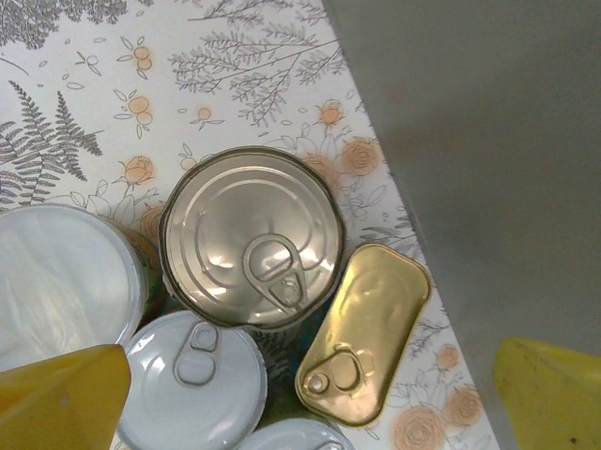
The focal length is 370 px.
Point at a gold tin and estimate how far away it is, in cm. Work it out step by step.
Location: (364, 333)
Edge pixels: (327, 415), (402, 255)
Size in the image = √((402 - 327)² + (415 - 255)²) = 177 px
Physical size ≈ 9.9 cm
Depth = focal length × physical size / size in the image = 370 × 9.9 / 177 = 20.7 cm
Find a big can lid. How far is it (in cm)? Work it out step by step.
Location: (252, 239)
Edge pixels: (159, 223), (343, 252)
Size in the image = √((343 - 159)² + (252 - 223)²) = 186 px
Physical size ≈ 7.4 cm
Depth = focal length × physical size / size in the image = 370 × 7.4 / 186 = 14.7 cm
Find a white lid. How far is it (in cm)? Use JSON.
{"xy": [192, 380], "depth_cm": 17.8}
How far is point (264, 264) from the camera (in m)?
0.15
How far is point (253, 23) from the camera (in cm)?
26.5
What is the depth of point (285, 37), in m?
0.27
